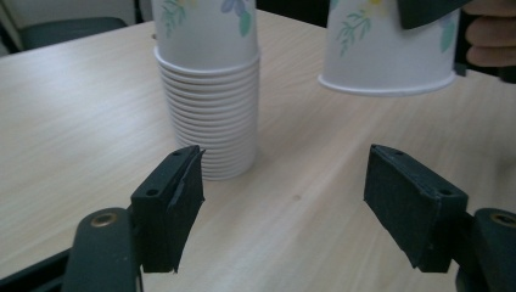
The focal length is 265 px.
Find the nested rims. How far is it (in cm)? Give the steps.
Position in the image: (207, 128)
Opposite edges: (171, 113), (257, 116)
Size in the image = sqrt((257 - 171)**2 + (116 - 113)**2) = 86 px
Physical size ~ 6.4 cm
Distance = focal length * physical size / size in the image = 265 * 6.4 / 86 = 19.7 cm
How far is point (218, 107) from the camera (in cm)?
18.0
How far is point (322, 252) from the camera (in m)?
0.183
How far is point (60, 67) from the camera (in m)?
0.359
